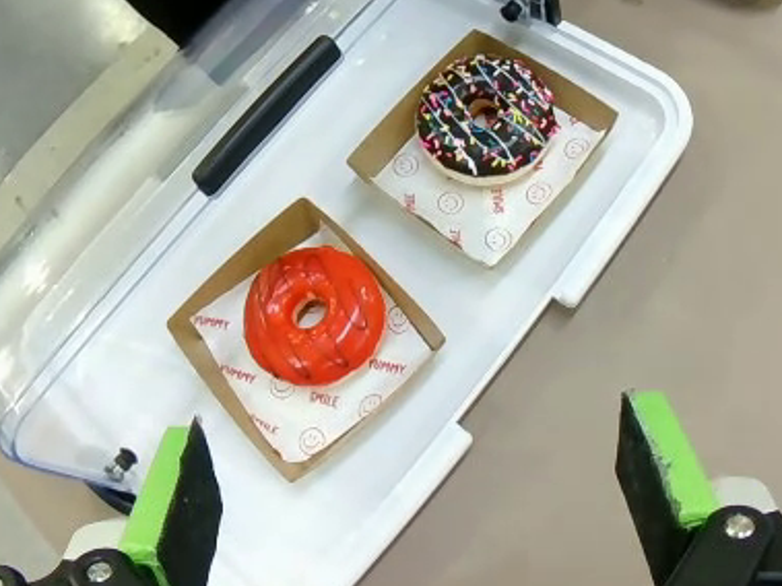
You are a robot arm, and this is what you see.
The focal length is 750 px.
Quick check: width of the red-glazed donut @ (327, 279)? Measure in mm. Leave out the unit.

91

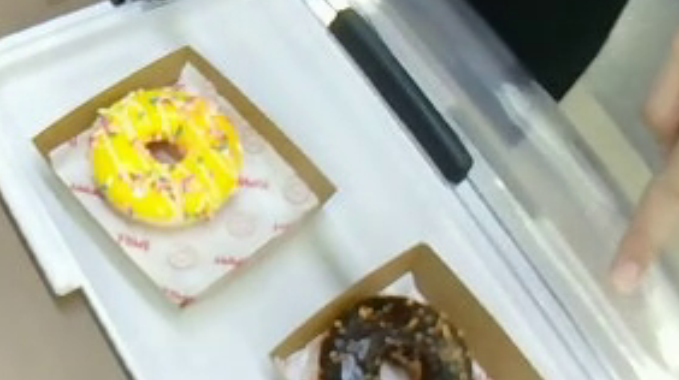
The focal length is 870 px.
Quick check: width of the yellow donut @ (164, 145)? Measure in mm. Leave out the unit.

90

